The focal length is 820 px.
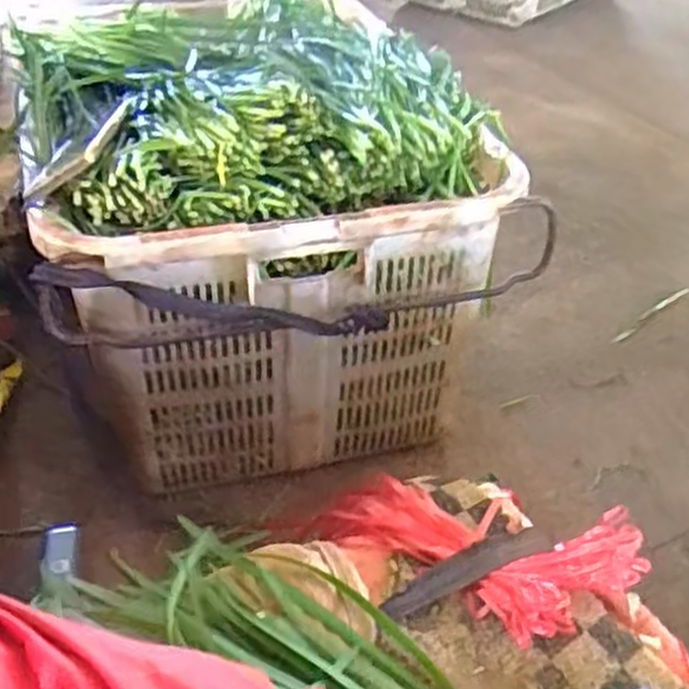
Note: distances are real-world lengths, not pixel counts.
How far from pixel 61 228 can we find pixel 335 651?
448mm

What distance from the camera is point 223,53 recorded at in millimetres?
929

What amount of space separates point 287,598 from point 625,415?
2.305ft

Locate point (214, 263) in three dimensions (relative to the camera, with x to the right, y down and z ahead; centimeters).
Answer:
(-11.5, -7.1, 73.2)

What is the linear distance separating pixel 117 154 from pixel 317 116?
0.610 ft

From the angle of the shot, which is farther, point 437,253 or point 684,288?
point 684,288

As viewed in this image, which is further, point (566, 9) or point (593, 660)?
point (566, 9)

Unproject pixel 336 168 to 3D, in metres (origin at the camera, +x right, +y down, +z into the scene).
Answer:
(-0.007, -0.167, 0.793)

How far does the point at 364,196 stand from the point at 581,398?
450 mm

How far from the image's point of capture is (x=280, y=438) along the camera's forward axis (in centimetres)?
91.8

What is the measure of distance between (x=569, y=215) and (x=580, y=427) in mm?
550

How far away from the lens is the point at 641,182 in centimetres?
153.6

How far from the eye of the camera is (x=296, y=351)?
32.79 inches

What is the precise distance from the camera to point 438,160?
2.540ft

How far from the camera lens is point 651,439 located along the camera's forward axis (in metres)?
1.026

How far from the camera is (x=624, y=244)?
140.7 centimetres

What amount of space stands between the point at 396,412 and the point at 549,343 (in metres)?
0.343

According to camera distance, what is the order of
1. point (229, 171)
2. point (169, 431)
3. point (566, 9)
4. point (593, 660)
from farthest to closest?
point (566, 9) > point (169, 431) > point (229, 171) > point (593, 660)

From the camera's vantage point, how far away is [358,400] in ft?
3.014

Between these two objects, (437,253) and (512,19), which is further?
(512,19)

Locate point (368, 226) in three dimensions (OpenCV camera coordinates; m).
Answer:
(0.022, -0.105, 0.744)

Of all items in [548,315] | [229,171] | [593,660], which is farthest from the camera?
[548,315]

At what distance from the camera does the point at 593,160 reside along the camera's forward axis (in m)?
1.614
